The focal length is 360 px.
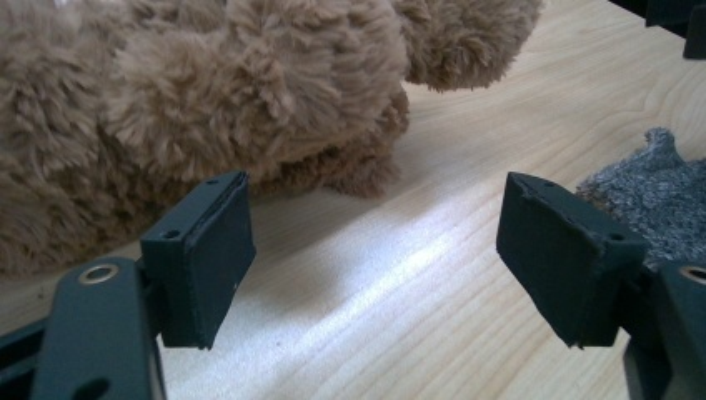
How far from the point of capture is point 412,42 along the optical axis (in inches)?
6.92

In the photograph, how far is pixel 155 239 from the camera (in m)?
0.071

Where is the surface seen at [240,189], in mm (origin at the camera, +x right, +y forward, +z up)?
(-31, 98, 3)

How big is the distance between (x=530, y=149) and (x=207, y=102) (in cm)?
22.8

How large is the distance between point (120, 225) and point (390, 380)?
0.148m

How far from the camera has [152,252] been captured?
0.234 ft

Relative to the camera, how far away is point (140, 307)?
6.1 cm

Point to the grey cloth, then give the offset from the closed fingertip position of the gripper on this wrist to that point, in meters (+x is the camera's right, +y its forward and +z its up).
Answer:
[658, 192], offset (0.178, 0.107, 0.000)

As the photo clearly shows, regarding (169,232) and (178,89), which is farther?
(178,89)

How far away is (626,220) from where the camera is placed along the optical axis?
0.669 feet

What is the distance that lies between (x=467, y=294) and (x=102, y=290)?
0.167 meters

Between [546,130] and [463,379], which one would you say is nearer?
[463,379]

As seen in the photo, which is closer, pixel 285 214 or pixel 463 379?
pixel 463 379

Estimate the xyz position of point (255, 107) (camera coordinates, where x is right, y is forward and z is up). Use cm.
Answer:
(-3.5, 13.0, 3.3)

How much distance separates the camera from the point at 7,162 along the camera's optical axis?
0.437ft

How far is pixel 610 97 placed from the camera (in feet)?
1.051

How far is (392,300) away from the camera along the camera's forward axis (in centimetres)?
18.3

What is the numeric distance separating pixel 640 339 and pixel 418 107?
23.3cm
